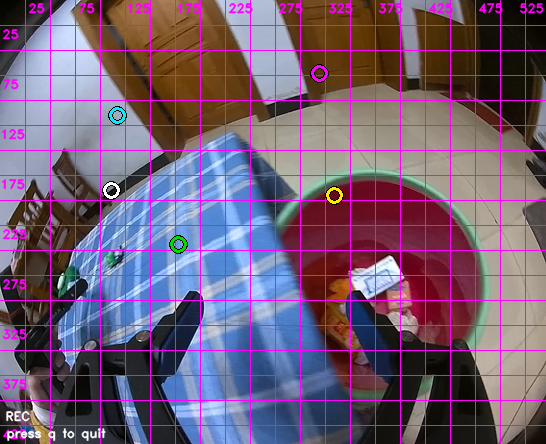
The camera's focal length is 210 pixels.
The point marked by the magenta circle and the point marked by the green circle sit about 75.3 inches from each other.
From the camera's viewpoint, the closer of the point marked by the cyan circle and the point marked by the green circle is the point marked by the green circle.
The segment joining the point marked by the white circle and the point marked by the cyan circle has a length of 36.1 inches.
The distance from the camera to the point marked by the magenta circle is 54.5 inches.
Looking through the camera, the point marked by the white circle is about 69.7 inches away.
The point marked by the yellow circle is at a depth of 9.8 inches.
